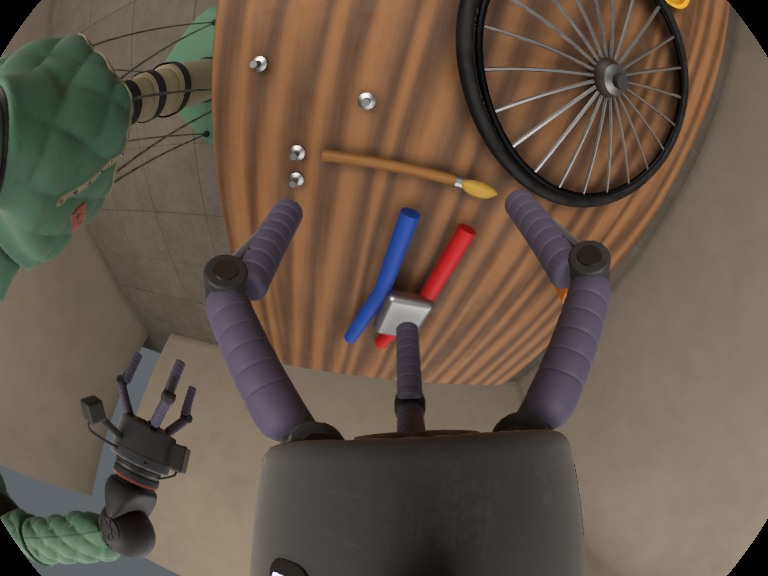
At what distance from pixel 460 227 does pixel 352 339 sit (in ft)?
1.085

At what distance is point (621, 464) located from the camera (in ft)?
3.432

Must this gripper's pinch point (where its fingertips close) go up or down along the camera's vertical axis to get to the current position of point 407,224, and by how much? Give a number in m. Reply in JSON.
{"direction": "up", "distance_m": 0.071}

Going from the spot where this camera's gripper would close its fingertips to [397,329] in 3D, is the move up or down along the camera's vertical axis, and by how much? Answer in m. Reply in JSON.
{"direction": "down", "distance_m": 0.042}

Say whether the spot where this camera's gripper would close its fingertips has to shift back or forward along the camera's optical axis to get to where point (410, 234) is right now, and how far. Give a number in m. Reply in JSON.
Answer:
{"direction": "forward", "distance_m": 0.250}

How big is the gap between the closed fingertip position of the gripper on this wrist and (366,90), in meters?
0.255

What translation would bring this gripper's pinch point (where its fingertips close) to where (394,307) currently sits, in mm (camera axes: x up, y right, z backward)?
(-49, 7, -331)

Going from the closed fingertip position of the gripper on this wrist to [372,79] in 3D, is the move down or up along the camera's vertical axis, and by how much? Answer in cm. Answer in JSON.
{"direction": "up", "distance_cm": 22.6}

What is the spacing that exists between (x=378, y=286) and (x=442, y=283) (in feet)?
0.352

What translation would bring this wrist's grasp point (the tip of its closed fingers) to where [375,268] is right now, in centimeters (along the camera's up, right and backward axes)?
(1.7, -2.5, -33.4)

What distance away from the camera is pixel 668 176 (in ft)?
0.874

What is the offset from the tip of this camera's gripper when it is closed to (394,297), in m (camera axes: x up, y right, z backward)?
(-0.032, 0.007, -0.321)

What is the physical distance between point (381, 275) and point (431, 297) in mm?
96

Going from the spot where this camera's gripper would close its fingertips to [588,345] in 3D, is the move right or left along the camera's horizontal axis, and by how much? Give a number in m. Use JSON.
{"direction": "right", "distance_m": 0.040}

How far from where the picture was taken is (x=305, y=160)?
1.065 ft

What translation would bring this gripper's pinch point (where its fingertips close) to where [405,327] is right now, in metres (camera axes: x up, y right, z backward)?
(-0.040, 0.002, -0.032)

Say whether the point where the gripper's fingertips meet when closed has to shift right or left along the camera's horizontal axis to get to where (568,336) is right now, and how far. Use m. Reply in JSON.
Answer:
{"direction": "right", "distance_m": 0.035}

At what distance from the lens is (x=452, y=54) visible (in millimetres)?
220

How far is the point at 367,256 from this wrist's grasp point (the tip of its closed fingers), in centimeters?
32.0

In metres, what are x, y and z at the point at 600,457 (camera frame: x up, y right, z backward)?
(-1.253, 1.600, -1.254)
